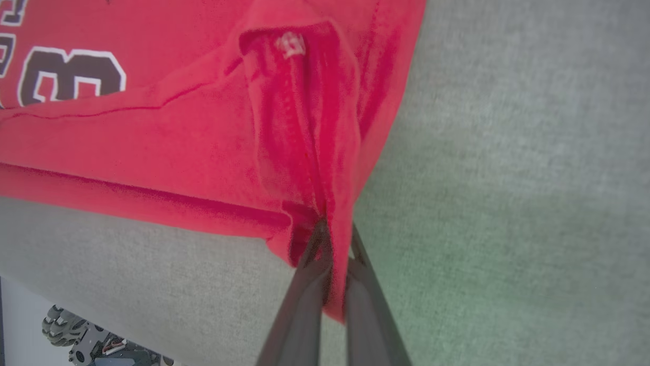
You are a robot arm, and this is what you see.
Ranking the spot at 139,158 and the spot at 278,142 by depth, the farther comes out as the spot at 139,158.
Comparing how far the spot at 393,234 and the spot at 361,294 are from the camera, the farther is the spot at 393,234.
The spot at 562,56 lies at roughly 3.5in from the camera.
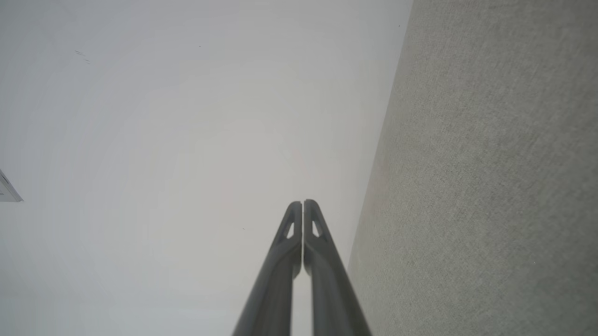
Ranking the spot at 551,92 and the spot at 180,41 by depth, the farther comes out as the spot at 180,41.
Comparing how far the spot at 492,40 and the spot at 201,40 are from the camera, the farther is the spot at 201,40.
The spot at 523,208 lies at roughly 5.3in from the camera.
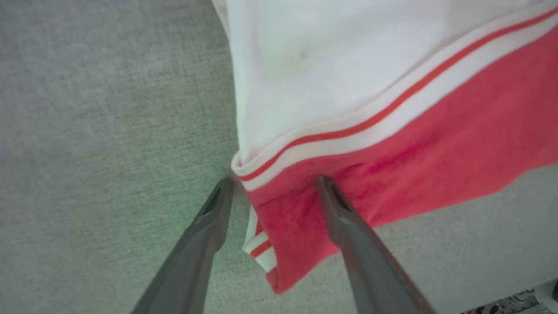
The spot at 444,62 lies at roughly 3.7in from the camera.
